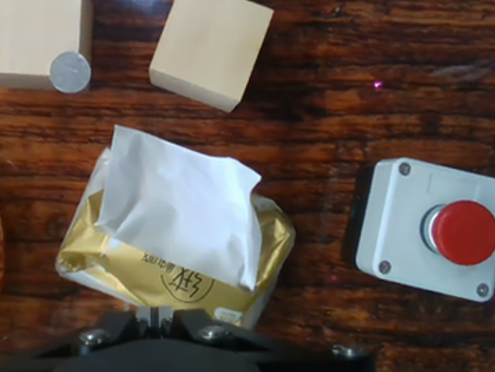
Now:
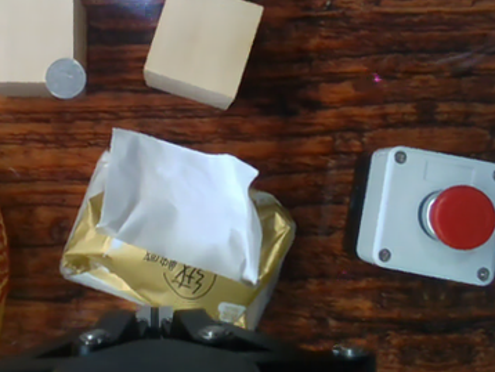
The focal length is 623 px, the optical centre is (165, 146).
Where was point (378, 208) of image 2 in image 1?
[380, 218]
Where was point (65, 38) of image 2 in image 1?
[71, 31]
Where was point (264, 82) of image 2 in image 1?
[270, 86]
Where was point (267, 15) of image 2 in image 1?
[276, 19]
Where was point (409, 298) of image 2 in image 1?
[405, 310]
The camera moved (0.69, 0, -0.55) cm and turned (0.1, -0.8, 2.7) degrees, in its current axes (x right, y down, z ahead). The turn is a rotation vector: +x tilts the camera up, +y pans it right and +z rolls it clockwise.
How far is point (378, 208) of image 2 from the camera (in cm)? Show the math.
Same point in image 1: (380, 218)
Lens distortion: small
Without the rotation = (380, 218) rotated by (-0.1, 0.8, -2.7) degrees = (393, 209)
Disparity in x = 393 − 378 = 15 px
Pixels from centre = 393 − 165 = 228 px
Depth = (focal length × move right − pixels from centre × move ahead) / disparity = (623 × 0.69 − 228 × (-0.55)) / 15 = (429.87 − (-125.4)) / 15 = 555.27 / 15 = 37.0 cm
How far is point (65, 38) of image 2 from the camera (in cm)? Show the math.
Same point in image 1: (71, 31)
Lens distortion: small
Without the rotation = (71, 31) rotated by (-0.1, 0.8, -2.7) degrees = (75, 37)
Disparity in x = 75 − 65 = 10 px
Pixels from centre = 75 − 165 = -90 px
Depth = (focal length × move right − pixels from centre × move ahead) / disparity = (623 × 0.69 − (-90) × (-0.55)) / 10 = (429.87 − 49.5) / 10 = 380.37 / 10 = 38.0 cm
